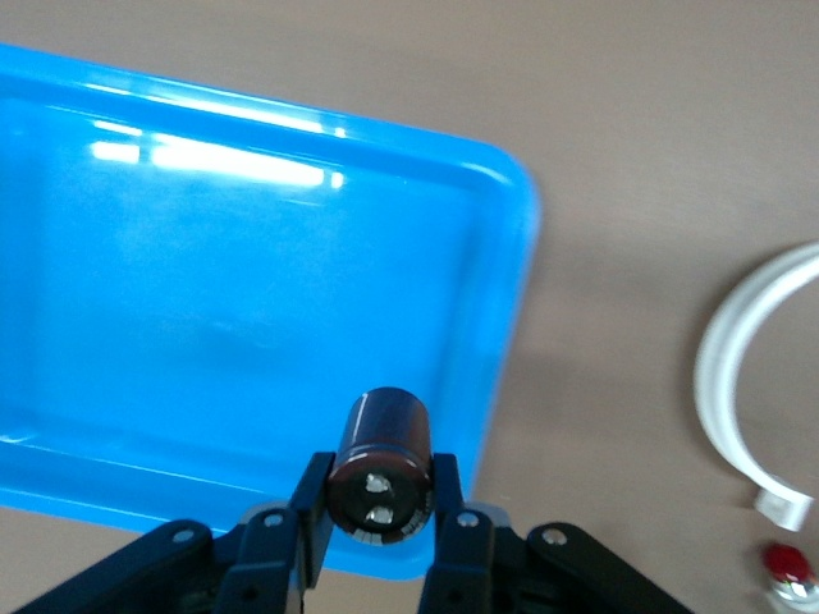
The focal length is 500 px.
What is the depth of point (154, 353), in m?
0.308
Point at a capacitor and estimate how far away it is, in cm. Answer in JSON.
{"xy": [379, 467], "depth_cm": 13.7}
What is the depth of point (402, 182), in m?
0.283
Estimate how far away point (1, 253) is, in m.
0.295
